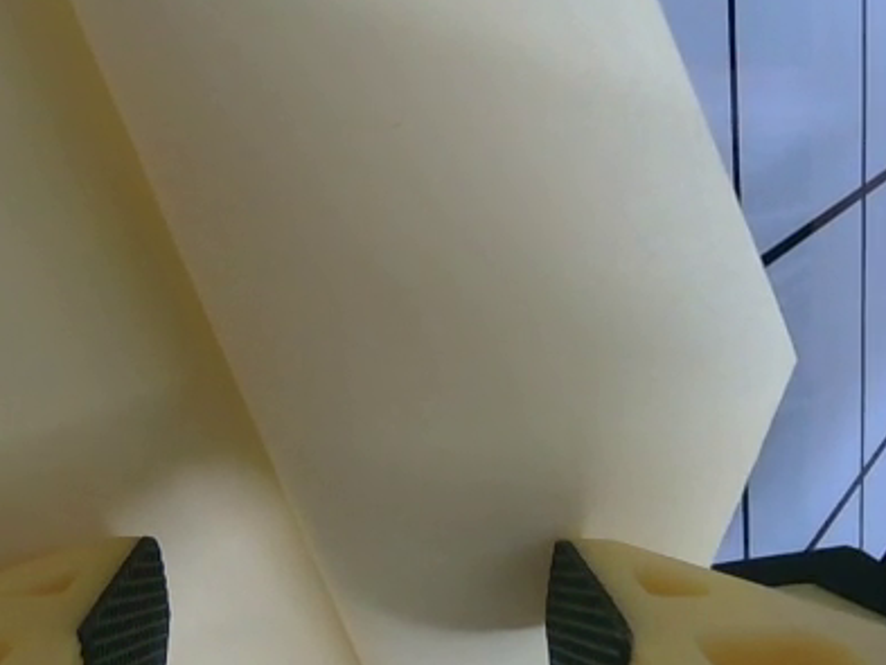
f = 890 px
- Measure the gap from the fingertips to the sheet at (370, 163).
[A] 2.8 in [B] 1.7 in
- [B] 1.7 in
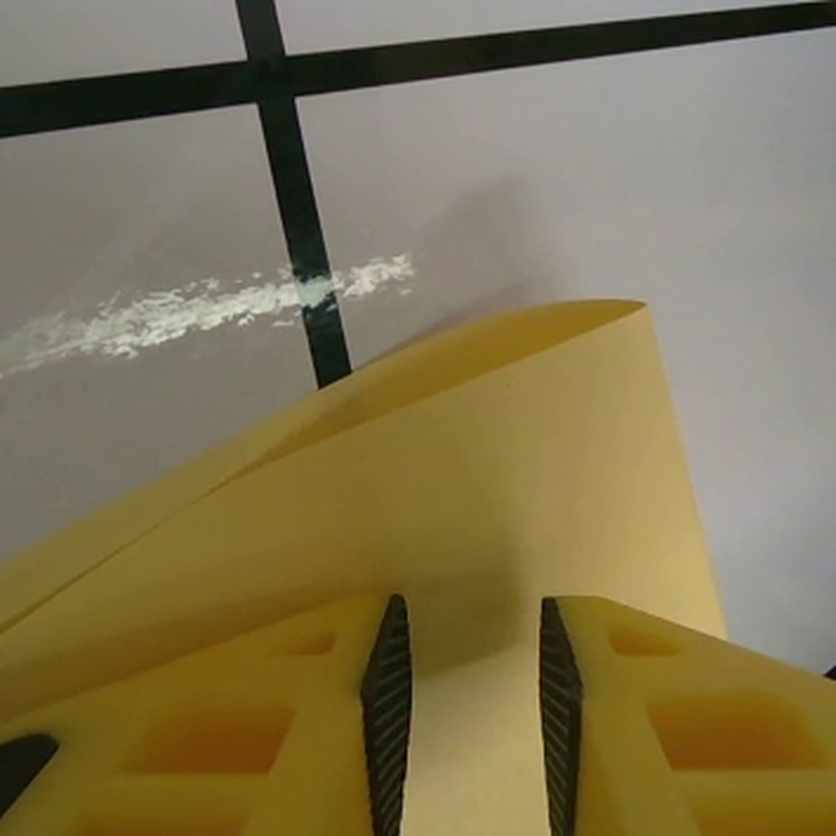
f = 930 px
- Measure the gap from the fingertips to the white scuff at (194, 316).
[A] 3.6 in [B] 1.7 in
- [B] 1.7 in
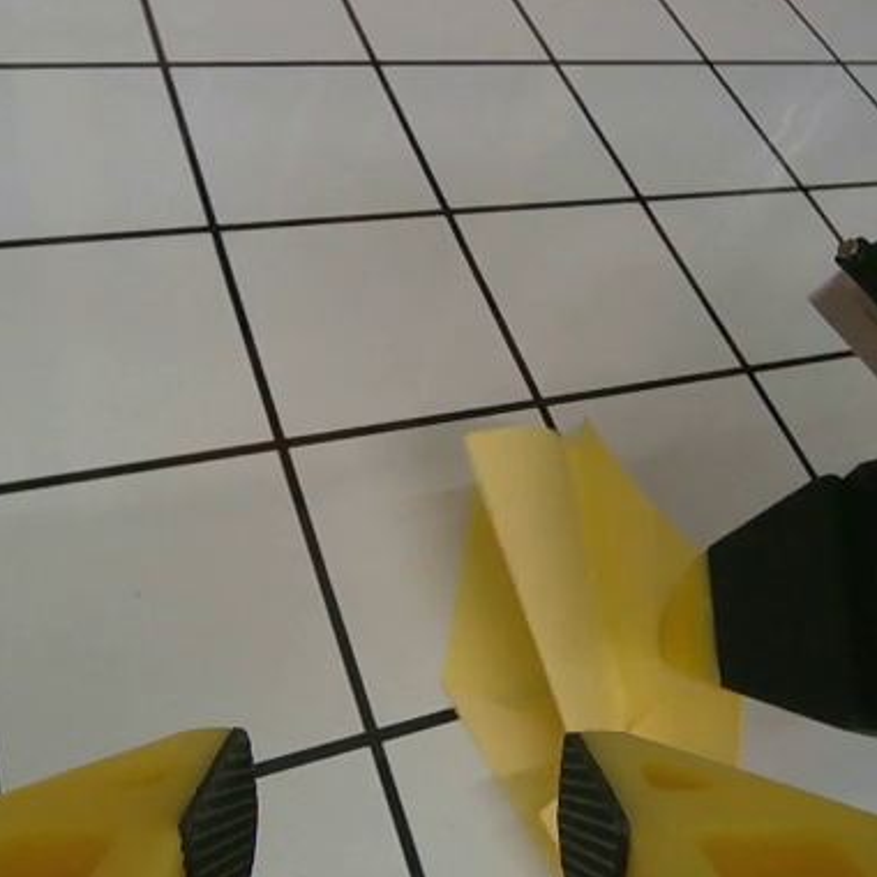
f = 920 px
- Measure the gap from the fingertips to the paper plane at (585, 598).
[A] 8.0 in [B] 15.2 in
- [A] 8.0 in
